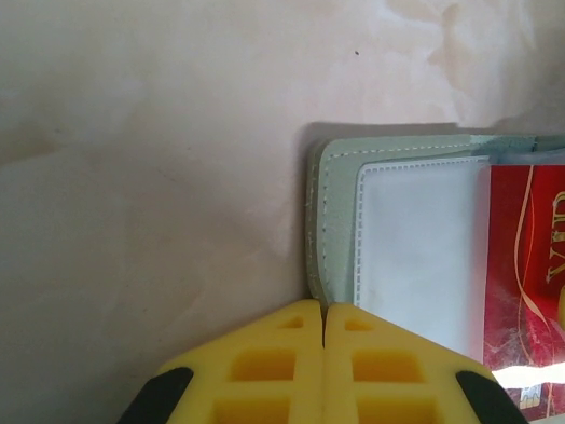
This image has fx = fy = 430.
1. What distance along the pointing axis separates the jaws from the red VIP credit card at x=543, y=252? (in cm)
3.7
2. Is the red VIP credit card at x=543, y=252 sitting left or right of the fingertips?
right
